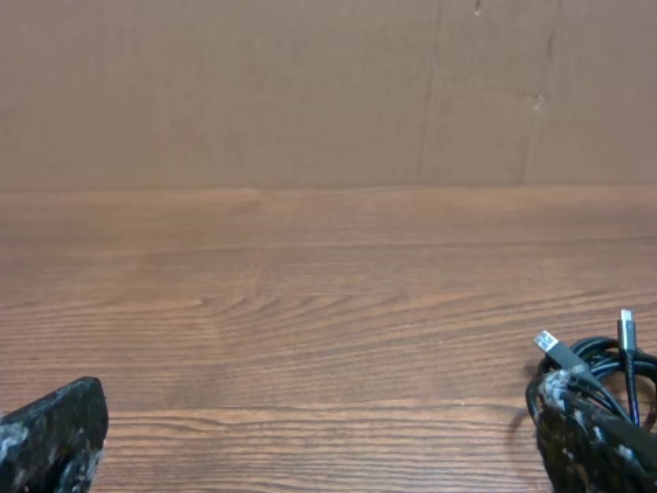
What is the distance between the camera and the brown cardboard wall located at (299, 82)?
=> Looks like 21.8 inches.
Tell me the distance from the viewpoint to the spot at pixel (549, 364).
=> Roughly 12.3 inches.
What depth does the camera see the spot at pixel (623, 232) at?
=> About 20.1 inches.
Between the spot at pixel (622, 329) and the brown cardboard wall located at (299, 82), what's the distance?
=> About 17.1 inches apart.
